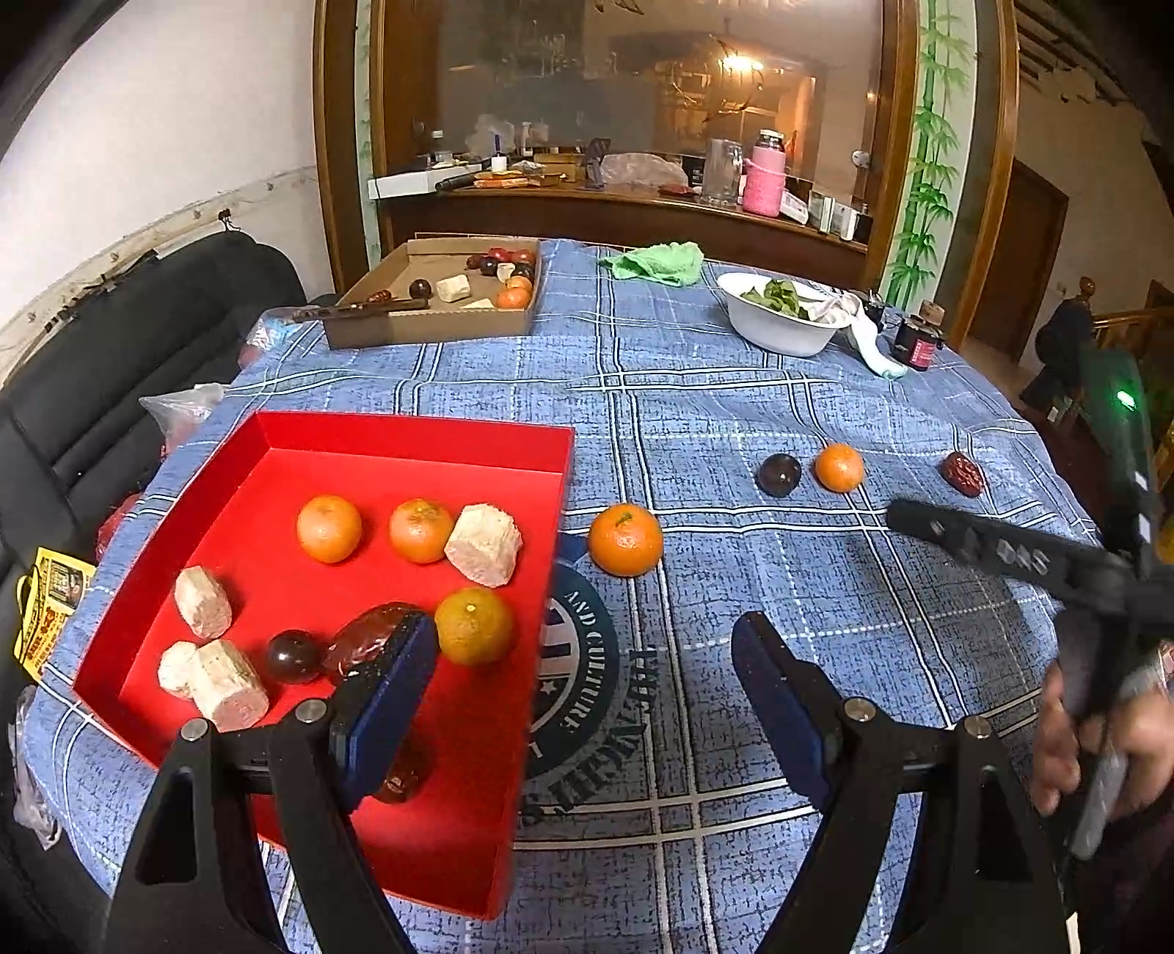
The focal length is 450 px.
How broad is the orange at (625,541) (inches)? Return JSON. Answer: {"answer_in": 1.4}
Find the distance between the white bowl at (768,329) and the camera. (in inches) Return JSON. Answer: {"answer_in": 15.6}
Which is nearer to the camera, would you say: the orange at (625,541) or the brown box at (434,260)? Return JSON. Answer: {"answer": "orange"}
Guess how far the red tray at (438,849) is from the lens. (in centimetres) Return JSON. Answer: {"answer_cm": 12.0}
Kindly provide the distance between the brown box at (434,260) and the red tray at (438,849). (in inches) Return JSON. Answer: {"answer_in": 26.9}
